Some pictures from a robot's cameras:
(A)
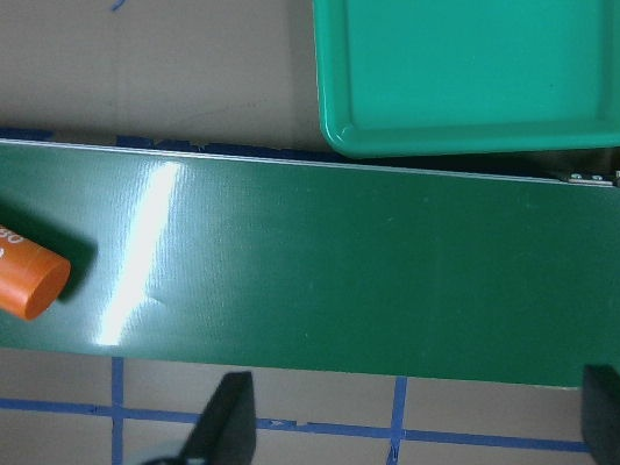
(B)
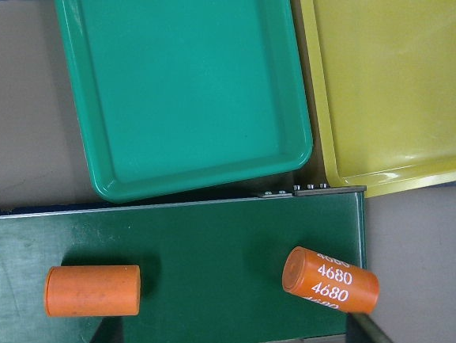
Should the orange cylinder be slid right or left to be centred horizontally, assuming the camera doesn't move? Left
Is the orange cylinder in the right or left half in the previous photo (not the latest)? Left
